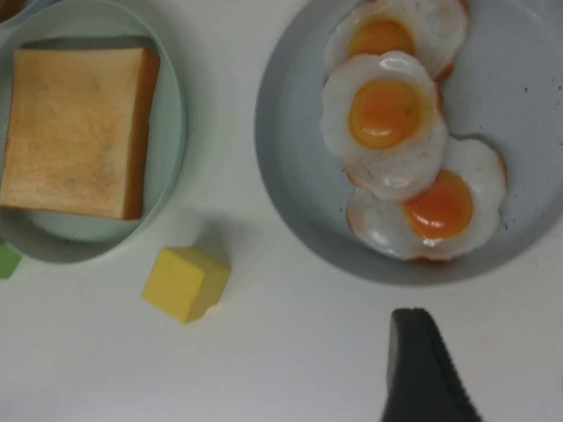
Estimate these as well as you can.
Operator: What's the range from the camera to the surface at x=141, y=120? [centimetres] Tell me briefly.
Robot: It's roughly 37cm from the lens.
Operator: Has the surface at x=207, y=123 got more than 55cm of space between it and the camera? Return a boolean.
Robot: False
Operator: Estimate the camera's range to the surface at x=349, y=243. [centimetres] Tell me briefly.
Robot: About 32cm from the camera.
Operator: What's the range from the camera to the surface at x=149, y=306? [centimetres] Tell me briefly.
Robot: Roughly 37cm.
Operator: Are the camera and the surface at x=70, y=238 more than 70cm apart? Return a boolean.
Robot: False
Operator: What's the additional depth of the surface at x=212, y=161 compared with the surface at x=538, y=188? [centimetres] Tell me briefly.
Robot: Roughly 8cm.
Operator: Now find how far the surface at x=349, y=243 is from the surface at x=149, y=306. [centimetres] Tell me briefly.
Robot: 15cm
